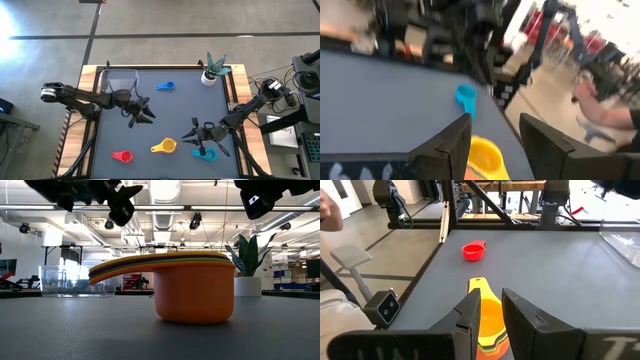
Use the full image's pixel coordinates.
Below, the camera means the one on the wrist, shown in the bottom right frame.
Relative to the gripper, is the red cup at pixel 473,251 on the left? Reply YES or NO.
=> YES
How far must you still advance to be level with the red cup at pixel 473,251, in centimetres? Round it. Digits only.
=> 36
